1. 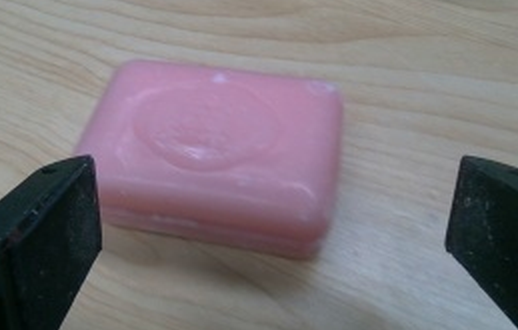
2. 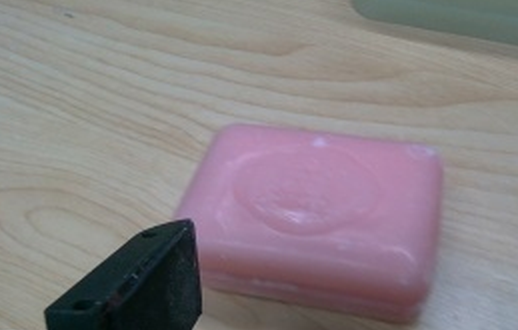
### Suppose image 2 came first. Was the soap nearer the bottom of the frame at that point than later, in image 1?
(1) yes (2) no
(1) yes

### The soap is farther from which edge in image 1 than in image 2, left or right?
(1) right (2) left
(1) right

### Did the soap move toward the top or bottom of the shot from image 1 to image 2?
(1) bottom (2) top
(1) bottom

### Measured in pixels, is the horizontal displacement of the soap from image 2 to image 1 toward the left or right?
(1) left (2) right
(1) left

